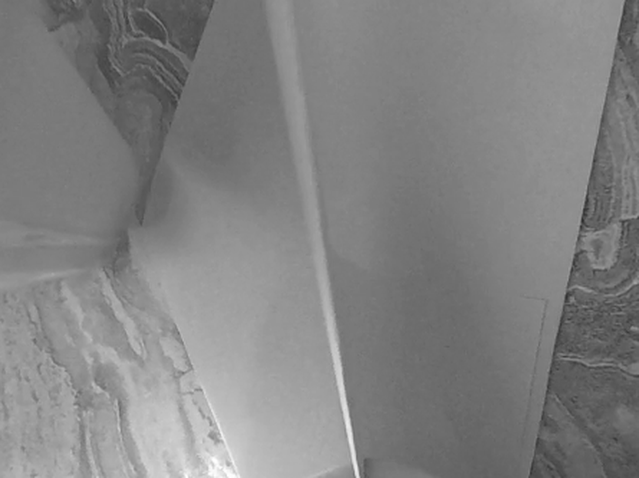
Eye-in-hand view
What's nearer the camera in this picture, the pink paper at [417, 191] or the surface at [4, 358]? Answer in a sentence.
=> The pink paper at [417, 191] is closer to the camera.
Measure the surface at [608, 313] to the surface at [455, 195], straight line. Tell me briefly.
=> About 4 cm, straight-line.
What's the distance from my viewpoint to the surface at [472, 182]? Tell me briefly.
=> Maybe 11 cm.
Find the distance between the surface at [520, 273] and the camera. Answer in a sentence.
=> The camera is 10 cm from the surface at [520, 273].
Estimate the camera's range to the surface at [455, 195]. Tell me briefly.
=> 11 cm.
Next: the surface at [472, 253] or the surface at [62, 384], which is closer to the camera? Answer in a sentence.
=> It looks like the surface at [472, 253] is nearer.
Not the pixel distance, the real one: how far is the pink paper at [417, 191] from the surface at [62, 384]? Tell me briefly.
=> Estimated: 10 cm.
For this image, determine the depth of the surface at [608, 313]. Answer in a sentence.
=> It's roughly 9 cm from the lens.
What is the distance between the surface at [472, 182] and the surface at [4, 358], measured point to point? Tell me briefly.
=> ~12 cm
